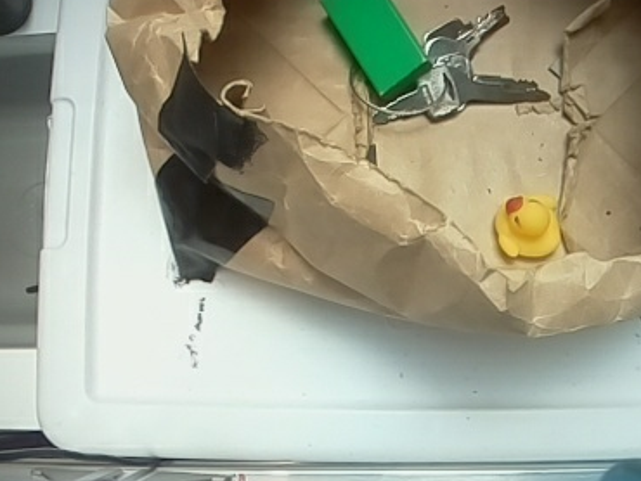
[request] I want to know how far point (122, 365) is from the camera. Use inches. No need to be exact.
[reply] 12
[request] In this photo, does point (75, 158) lie less than 20 inches from the point the shot was taken from? (Y/N)
[reply] Y
[request] quick q: point (257, 239) farther from cam than point (305, 2)? (Y/N)
[reply] N
[request] Work out how far point (290, 109) is from the camera's viewpoint. Use inches. No need to be exact.
[reply] 12
[request] Estimate the distance from the camera to point (212, 461). Use inches. No need to be exact.
[reply] 11
[request] Give the depth of point (551, 362) relative to the camera. Use inches. No need to be exact.
[reply] 11
